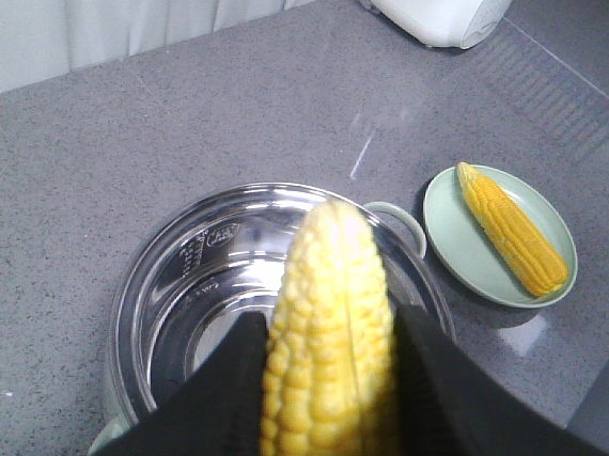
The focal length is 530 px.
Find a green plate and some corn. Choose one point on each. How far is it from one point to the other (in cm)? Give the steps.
Green plate: at (459, 241), depth ≈ 59.9 cm
Corn: at (331, 407), depth ≈ 8.8 cm
Offset across the image ≈ 14.7 cm
Depth offset = 59.9 - 8.8 = 51.1 cm
Straight-line distance = √(offset across the image² + depth offset²) = √(14.7² + 51.1²) = 53.2 cm
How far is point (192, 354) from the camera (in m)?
0.400
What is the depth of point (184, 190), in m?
0.552
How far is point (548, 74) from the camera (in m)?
0.909
